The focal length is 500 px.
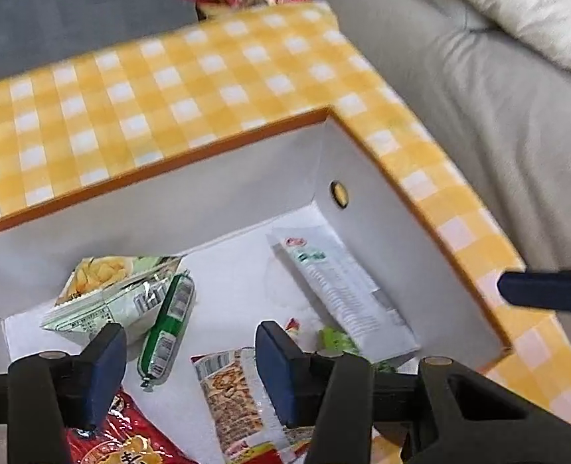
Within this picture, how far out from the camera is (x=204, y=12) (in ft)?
3.050

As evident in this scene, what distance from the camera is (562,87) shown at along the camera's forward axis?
1.921ft

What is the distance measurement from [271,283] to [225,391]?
10.7 centimetres

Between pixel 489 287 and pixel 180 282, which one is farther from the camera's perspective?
pixel 489 287

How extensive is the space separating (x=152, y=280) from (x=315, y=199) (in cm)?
17.4

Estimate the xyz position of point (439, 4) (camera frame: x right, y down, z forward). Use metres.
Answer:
(0.259, -0.353, 0.709)

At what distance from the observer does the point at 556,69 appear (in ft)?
1.980

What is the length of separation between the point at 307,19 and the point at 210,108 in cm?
22.5

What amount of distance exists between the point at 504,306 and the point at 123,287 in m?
0.308

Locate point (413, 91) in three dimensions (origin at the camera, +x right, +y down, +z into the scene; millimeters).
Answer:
(200, -207, 714)

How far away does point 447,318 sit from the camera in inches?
12.24

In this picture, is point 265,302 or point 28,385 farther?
point 265,302

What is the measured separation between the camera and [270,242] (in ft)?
1.366

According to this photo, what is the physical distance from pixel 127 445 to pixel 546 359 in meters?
0.334

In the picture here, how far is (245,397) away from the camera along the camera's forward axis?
306 millimetres

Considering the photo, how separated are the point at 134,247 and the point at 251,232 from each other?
0.102 metres

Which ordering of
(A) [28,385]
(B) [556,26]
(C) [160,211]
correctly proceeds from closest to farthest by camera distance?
(A) [28,385] → (C) [160,211] → (B) [556,26]

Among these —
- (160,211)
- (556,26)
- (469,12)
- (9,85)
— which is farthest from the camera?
(469,12)

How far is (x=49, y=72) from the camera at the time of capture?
53.1 centimetres

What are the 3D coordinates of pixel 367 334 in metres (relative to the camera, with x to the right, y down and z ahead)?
(0.057, 0.068, 0.329)

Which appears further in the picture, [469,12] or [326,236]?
[469,12]

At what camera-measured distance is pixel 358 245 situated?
15.67 inches

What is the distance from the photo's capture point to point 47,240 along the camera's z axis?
12.16 inches
